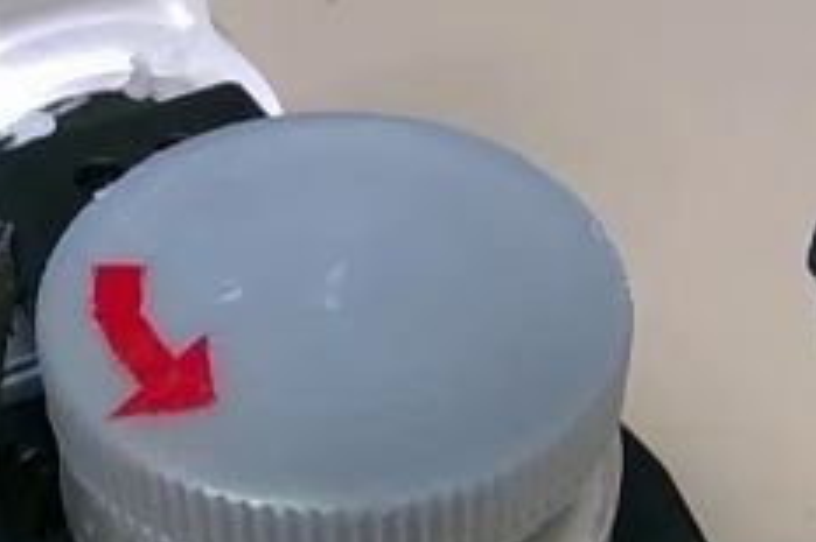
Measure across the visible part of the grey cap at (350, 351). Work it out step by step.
Physical span ≈ 4.9 cm
Edge pixels: (40, 351), (628, 351)
Span in the image = 628 − 40 = 588 px
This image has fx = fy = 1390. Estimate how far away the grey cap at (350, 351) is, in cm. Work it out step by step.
Distance from the camera = focal length × physical span ÷ span in the image = 1390 × 4.9 ÷ 588 = 11.6 cm
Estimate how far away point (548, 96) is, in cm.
47.6
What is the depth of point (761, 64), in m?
0.475
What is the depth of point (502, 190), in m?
0.127
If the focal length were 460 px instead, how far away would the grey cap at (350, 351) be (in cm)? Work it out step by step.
Distance from the camera = focal length × physical span ÷ span in the image = 460 × 4.9 ÷ 588 = 3.8 cm
